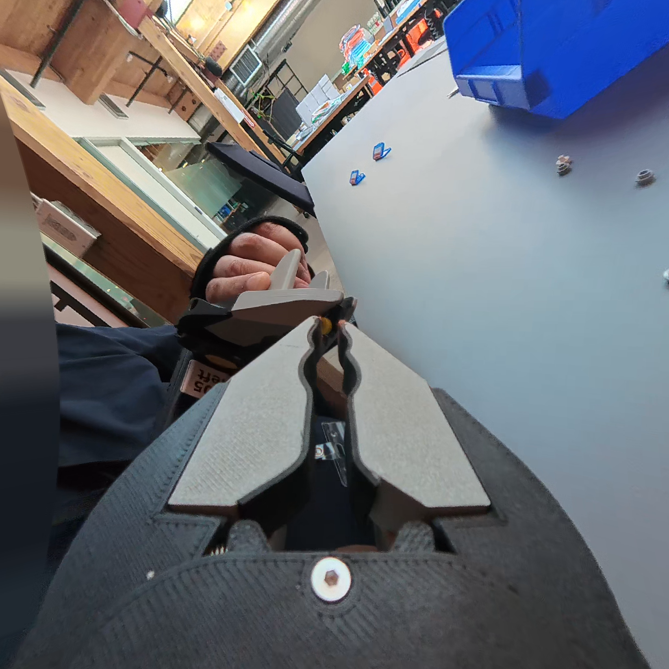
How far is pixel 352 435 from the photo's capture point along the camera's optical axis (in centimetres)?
7.8

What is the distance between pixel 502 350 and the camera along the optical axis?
177 millimetres

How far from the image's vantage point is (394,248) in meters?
0.351

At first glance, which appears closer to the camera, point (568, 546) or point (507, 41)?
point (568, 546)

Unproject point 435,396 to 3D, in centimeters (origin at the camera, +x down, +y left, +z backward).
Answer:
(1.8, -2.8, -9.1)

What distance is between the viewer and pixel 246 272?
223mm

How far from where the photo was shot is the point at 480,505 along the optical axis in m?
0.063

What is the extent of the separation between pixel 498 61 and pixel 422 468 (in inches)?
20.48

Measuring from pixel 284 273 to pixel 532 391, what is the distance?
0.460 feet

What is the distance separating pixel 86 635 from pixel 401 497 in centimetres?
5.4

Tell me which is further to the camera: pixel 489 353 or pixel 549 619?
pixel 489 353

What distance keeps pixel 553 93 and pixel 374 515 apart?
1.142ft

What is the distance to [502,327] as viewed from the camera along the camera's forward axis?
18.8 cm

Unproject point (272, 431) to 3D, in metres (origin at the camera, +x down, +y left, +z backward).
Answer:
(0.024, 0.015, -0.079)

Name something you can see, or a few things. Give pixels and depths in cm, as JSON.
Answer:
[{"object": "blue bin", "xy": [574, 27], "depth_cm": 24.9}, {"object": "table", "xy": [489, 301], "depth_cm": 20.8}]

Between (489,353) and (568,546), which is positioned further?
(489,353)

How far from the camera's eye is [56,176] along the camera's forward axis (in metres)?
0.758

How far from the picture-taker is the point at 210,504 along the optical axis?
6.2 cm
